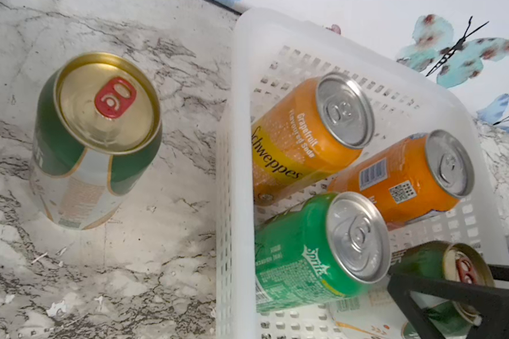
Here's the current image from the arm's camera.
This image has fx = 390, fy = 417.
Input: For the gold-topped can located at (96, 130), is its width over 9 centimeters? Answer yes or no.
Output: No
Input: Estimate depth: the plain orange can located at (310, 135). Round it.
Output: 25 centimeters
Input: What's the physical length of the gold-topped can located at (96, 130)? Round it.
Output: 11 centimeters
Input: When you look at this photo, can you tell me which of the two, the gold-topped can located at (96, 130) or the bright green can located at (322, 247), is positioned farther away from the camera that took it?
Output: The bright green can
